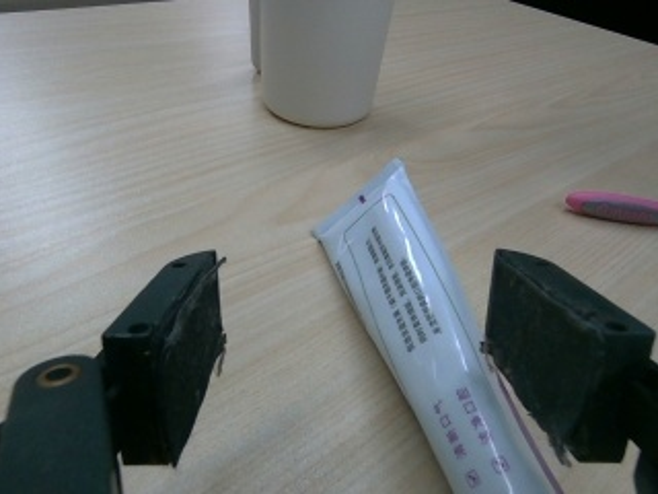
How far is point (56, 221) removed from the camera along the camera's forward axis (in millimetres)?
173

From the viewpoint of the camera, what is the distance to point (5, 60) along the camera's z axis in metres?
0.283

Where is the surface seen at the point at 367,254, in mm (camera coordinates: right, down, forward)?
(13, 2, 153)

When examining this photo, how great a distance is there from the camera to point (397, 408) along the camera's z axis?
0.424ft

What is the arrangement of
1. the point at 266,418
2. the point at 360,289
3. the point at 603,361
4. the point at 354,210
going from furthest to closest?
1. the point at 354,210
2. the point at 360,289
3. the point at 266,418
4. the point at 603,361

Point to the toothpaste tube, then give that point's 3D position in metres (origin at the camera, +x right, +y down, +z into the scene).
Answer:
[420, 309], at (0.025, 0.017, 0.123)

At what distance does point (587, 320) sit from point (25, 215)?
193 mm

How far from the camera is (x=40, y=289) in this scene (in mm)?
147

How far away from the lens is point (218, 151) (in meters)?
0.227

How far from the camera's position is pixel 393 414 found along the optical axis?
0.127 m

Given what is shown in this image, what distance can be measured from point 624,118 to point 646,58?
0.200m

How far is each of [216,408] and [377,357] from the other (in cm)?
5.1

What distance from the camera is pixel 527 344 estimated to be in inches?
3.33

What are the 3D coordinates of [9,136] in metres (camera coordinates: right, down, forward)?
(-0.159, -0.055, 0.215)

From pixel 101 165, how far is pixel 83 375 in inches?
6.70

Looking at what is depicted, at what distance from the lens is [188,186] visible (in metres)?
0.200

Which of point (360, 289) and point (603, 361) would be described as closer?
point (603, 361)

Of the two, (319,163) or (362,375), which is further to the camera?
(319,163)
